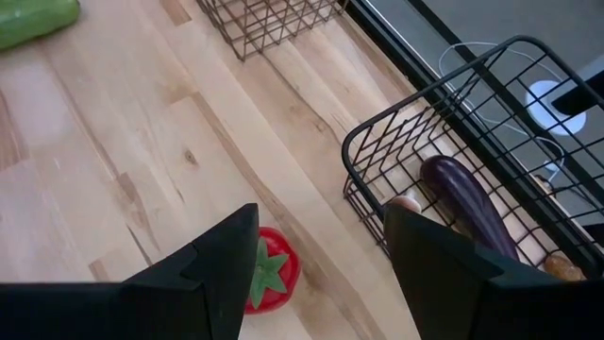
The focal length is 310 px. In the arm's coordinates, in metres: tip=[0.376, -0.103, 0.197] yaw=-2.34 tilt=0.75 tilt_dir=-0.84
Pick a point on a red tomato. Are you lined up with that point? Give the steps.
Red tomato: pixel (276, 298)
Where the gripper would land if it went straight down: (300, 262)
Gap right in the picture ≈ -0.019 m
Gap up in the picture ≈ -0.028 m
Picture right, in the arm's axes = (cos(yaw), sin(yaw)) = (cos(-2.34), sin(-2.34)) = (-0.696, -0.718)
Picture up, in the arm's axes = (-sin(yaw), cos(yaw)) = (0.718, -0.696)
Move = gap right · picture right + gap up · picture up = -0.019 · (-0.696, -0.718) + (-0.028) · (0.718, -0.696) = (-0.007, 0.033) m
Goal = tip + move = (0.376, -0.103) + (-0.007, 0.033) = (0.369, -0.070) m
Distance to move = √((-0.007)² + 0.033²) = 0.034 m
Lined up (within 0.02 m)? 0.034 ≥ 0.02, so no
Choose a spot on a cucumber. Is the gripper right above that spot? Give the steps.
Cucumber: pixel (32, 18)
Where the gripper would land if it went straight down: (300, 262)
Gap right in the picture ≈ -0.291 m
Gap up in the picture ≈ 0.250 m
Picture right, in the arm's axes = (cos(yaw), sin(yaw)) = (cos(-2.34), sin(-2.34)) = (-0.696, -0.718)
Picture up, in the arm's axes = (-sin(yaw), cos(yaw)) = (0.718, -0.696)
Move = gap right · picture right + gap up · picture up = -0.291 · (-0.696, -0.718) + 0.250 · (0.718, -0.696) = (0.382, 0.035) m
Goal = tip + move = (0.376, -0.103) + (0.382, 0.035) = (0.758, -0.068) m
Distance to move = √(0.382² + 0.035²) = 0.384 m
Lined up (within 0.02 m)? 0.384 ≥ 0.02, so no
